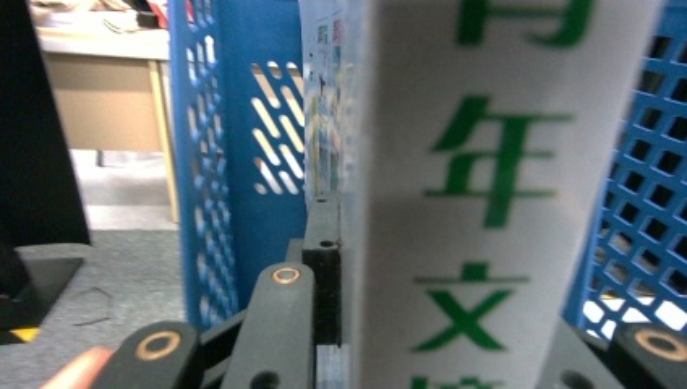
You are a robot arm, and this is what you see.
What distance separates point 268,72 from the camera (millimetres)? 202 mm
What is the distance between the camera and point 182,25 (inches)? 4.6 in
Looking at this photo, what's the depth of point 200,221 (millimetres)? 132 mm
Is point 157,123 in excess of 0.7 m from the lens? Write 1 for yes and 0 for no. 1
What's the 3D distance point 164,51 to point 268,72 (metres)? 1.206 m
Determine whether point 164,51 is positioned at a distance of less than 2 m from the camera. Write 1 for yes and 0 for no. 1
